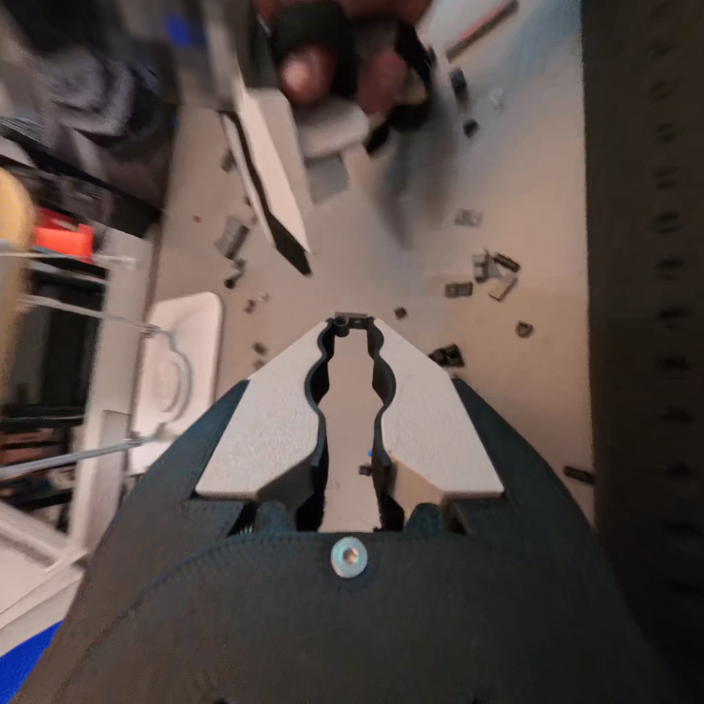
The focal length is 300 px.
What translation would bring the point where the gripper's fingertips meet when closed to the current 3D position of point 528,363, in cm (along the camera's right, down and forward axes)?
(10.0, 2.2, 1.7)

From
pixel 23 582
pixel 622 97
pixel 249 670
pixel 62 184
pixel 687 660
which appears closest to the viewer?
pixel 249 670

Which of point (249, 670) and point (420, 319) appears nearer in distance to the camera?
point (249, 670)

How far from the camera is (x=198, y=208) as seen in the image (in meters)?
0.392

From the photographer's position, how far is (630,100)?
142 millimetres

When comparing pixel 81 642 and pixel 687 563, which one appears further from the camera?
pixel 687 563

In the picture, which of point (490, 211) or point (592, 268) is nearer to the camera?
point (592, 268)

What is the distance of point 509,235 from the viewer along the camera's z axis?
7.17 inches

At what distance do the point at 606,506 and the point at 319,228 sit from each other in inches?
10.66

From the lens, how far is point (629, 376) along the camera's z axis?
0.131 m

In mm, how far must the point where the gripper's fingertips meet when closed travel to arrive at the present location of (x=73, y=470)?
2421

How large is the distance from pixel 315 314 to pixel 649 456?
0.221 meters

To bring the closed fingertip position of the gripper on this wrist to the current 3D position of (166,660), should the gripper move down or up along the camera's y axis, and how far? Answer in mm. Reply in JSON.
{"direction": "down", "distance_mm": 56}

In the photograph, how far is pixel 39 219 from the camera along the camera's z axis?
263.1cm

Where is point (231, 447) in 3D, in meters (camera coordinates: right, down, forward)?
(-0.029, 0.023, 0.072)

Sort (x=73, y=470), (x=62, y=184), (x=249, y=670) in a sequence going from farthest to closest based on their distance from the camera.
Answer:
(x=73, y=470)
(x=62, y=184)
(x=249, y=670)

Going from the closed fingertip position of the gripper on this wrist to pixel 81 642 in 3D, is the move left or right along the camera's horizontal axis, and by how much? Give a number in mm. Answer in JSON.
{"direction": "left", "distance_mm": 40}

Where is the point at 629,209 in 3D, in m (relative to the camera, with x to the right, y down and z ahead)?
(0.129, -0.066, 0.138)

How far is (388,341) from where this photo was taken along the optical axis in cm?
11.3

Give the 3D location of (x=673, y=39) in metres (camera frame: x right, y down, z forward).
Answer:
(0.147, -0.143, 0.135)

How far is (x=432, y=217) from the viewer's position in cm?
21.1

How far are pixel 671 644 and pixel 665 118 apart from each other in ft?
0.721

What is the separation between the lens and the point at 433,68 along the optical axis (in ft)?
0.742

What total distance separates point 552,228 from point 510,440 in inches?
6.05

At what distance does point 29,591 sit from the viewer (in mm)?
186

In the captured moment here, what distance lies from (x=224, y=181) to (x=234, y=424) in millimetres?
391

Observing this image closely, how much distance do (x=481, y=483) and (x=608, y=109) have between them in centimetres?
20.1
